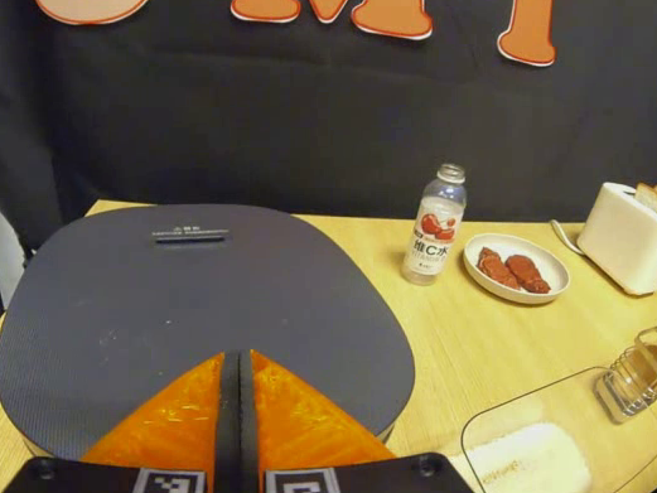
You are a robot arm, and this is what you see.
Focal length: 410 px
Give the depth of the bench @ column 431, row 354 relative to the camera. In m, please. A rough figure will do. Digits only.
0.47
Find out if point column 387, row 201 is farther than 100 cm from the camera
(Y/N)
N
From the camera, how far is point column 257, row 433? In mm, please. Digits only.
105
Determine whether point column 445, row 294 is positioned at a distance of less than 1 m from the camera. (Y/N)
Y
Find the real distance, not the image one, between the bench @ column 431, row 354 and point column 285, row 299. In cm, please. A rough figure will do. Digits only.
32
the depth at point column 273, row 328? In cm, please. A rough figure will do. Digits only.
20
